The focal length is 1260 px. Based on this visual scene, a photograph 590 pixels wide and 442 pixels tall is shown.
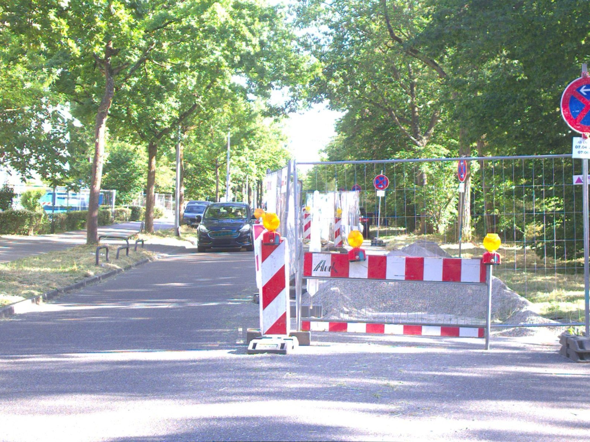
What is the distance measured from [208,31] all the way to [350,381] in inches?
999

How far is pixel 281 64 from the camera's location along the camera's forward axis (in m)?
47.8

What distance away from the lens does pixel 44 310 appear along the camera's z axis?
19092 millimetres

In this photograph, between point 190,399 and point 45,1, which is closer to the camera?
point 190,399

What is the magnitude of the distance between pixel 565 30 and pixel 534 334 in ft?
29.5

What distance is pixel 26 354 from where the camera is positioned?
1351cm

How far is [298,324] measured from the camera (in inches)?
638

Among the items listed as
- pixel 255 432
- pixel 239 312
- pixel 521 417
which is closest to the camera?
pixel 255 432

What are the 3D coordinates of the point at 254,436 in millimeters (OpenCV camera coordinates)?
(-266, 1415, 8357)

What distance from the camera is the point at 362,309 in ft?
58.9

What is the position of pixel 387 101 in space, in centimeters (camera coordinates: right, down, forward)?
(407, -521, 5555)

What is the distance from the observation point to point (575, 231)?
26.6 m

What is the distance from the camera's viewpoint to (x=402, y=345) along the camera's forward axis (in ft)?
45.7

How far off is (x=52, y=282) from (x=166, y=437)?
47.5 feet

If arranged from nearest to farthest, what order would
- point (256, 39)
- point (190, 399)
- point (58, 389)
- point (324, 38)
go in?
1. point (190, 399)
2. point (58, 389)
3. point (256, 39)
4. point (324, 38)

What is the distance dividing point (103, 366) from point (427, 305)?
7.29m

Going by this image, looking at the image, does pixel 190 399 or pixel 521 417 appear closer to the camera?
pixel 521 417

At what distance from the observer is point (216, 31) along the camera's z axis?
1391 inches

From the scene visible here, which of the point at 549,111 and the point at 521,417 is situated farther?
the point at 549,111

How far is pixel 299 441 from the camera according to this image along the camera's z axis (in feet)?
26.7

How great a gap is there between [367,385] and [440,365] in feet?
5.41

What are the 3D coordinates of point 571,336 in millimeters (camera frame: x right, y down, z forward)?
(3310, 1383, 15182)

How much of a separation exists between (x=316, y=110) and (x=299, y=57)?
264 inches
